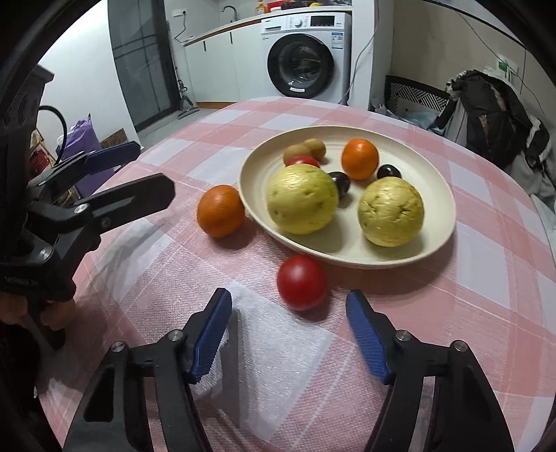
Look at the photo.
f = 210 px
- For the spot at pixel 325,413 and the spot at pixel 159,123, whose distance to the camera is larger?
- the spot at pixel 159,123
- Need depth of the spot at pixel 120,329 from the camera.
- about 11.8 centimetres
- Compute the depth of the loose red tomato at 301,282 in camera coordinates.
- about 11.3 centimetres
